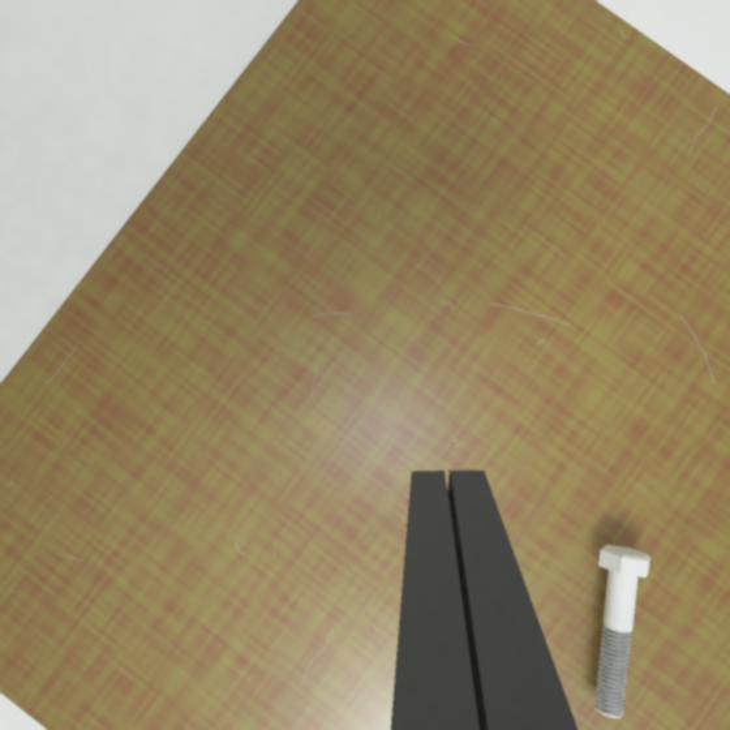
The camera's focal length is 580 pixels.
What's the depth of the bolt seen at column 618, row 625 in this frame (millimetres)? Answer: 206
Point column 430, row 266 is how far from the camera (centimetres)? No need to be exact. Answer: 23
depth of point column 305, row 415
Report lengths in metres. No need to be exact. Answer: 0.22
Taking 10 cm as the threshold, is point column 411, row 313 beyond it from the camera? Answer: yes
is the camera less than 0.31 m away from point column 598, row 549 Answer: yes
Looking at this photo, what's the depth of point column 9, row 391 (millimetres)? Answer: 225
